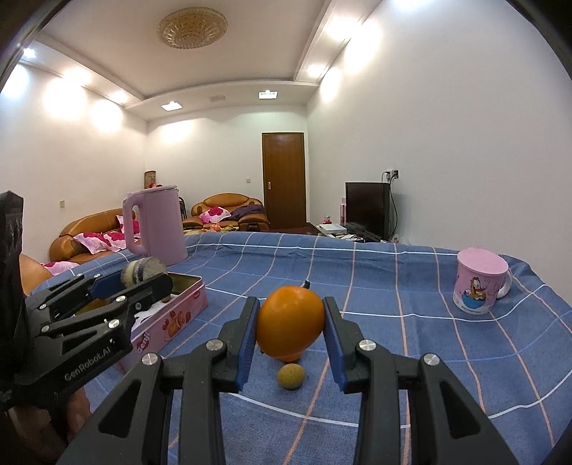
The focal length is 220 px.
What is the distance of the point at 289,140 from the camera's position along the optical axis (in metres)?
4.26

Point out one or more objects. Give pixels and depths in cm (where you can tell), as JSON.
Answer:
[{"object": "orange", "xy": [290, 326], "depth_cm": 9.6}, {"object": "pink mug", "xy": [479, 283]}, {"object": "small brown fruit", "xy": [291, 376], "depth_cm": 18.0}]

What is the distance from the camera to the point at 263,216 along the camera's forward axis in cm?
362.0

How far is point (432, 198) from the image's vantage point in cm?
115.8

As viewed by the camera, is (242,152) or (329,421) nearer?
(329,421)

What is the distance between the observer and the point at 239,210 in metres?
3.69

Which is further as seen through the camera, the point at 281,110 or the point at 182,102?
the point at 281,110

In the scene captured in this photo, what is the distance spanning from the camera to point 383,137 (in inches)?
63.53

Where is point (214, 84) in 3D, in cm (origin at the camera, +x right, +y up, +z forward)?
(-126.1, 275.2, 284.4)

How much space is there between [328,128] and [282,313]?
136.27 inches

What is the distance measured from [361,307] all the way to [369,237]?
1.54m

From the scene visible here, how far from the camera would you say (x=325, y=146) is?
10.450 ft

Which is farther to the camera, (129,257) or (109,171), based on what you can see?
(109,171)

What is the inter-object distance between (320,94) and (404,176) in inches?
102.54

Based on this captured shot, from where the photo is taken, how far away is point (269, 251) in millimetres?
513

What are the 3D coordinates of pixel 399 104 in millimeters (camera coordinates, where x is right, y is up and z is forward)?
(852, 1083, 1262)

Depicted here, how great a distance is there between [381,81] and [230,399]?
2.19 m

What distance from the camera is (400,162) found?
4.759 ft
